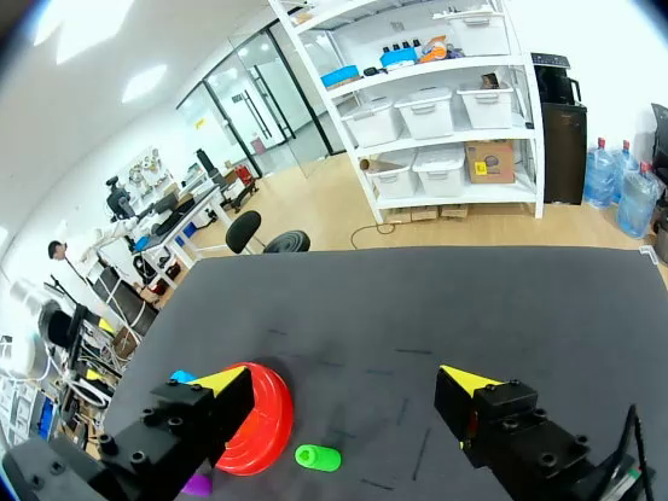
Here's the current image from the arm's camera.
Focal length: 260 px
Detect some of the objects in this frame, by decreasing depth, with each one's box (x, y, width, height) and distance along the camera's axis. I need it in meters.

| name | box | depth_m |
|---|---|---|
| white storage bin | [367, 148, 52, 51] | 1.486 |
| black office chair | [226, 210, 84, 45] | 1.298 |
| white storage bin | [413, 145, 52, 52] | 1.294 |
| cardboard box | [465, 140, 50, 43] | 1.220 |
| white metal shelf | [377, 170, 159, 40] | 1.220 |
| white storage bin | [342, 97, 60, 50] | 1.196 |
| blue plastic object | [321, 65, 38, 22] | 1.054 |
| white metal shelf | [355, 112, 180, 45] | 1.053 |
| white storage bin | [394, 87, 60, 52] | 1.024 |
| white storage bin | [457, 86, 56, 43] | 0.911 |
| red plate | [216, 363, 78, 113] | 0.256 |
| green plastic cylinder | [295, 444, 47, 28] | 0.198 |

